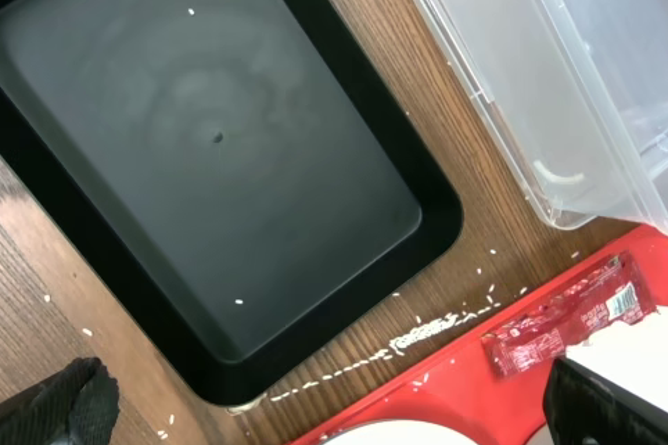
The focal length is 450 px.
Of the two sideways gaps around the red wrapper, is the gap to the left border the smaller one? no
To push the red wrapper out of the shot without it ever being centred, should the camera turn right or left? left
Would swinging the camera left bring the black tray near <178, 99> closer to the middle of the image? yes
